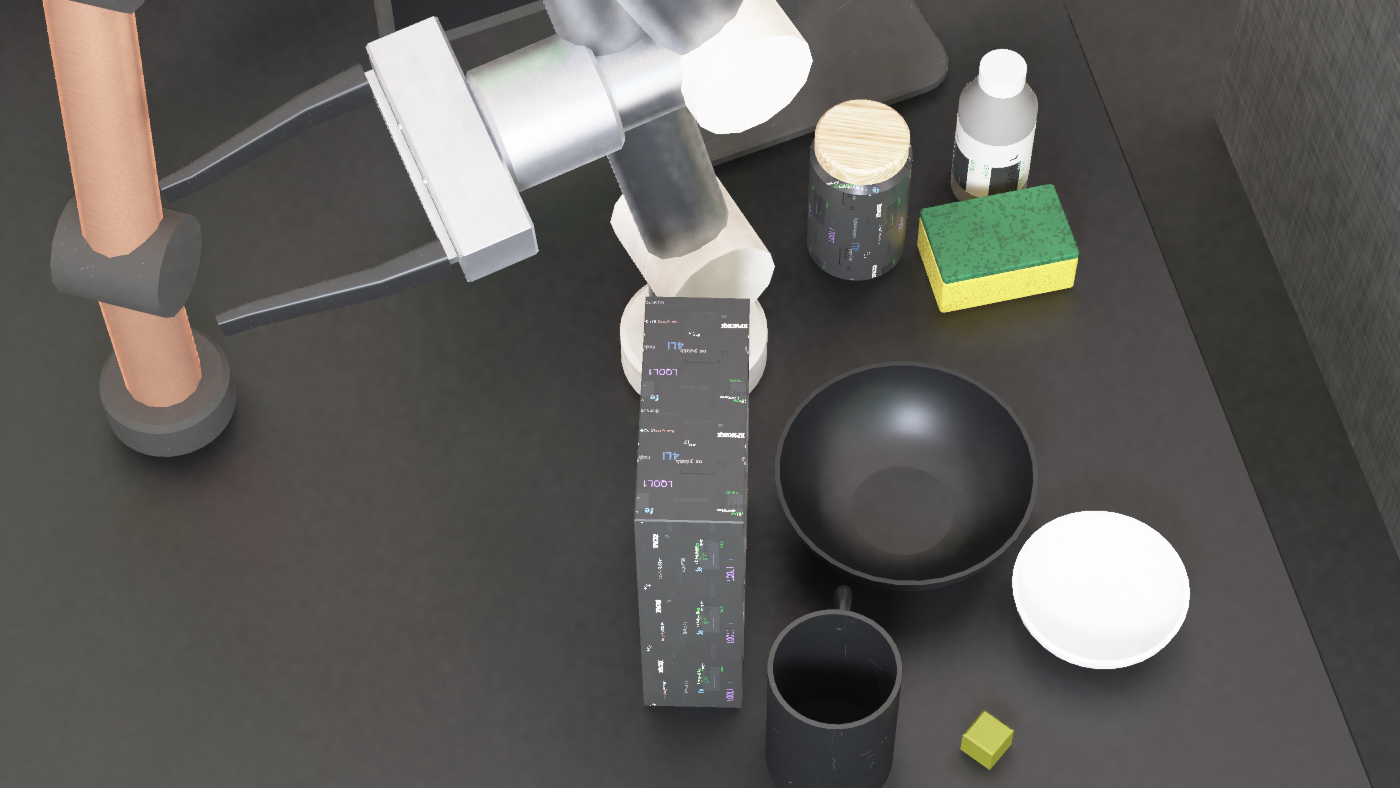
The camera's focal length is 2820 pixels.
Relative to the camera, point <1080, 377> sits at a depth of 1.8 m.
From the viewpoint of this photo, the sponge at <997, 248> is 1.8 m away.
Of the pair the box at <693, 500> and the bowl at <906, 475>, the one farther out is the bowl.
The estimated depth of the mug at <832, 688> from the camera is 1.7 m.
